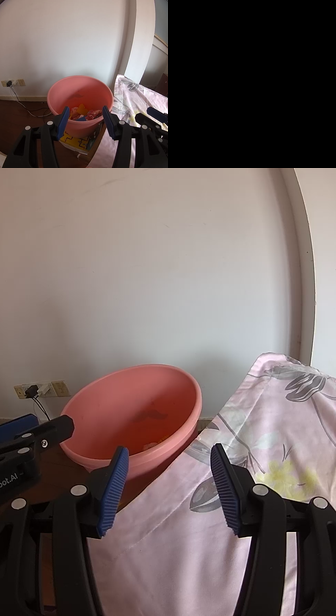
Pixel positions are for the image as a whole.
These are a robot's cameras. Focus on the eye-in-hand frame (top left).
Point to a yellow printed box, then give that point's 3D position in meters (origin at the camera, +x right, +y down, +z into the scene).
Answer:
[74,142], at (-0.051, 0.284, 0.313)

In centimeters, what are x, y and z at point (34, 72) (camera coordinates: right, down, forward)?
(-47.1, -11.7, 64.8)

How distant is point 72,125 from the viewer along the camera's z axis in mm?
180

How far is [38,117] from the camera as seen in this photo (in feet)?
2.269

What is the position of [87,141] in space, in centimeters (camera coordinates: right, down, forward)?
(1.5, 28.5, 31.7)

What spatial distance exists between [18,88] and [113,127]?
1.028m

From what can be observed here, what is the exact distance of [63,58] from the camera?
2.064ft

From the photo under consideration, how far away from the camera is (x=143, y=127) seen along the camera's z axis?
5.7 centimetres

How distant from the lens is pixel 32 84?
0.719 metres

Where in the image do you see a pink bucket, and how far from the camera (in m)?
(80, 93), 0.395 m

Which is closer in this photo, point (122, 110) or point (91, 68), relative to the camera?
point (122, 110)

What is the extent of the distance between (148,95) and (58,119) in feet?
1.433

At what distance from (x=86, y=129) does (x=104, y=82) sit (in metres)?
0.661

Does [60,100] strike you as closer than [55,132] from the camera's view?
No

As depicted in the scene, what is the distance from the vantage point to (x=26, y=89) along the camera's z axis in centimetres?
74.0

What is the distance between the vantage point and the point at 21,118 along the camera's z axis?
0.631 metres

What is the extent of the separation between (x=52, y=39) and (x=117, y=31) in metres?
0.530

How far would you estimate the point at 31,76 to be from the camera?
664 mm

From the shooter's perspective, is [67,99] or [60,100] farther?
[67,99]
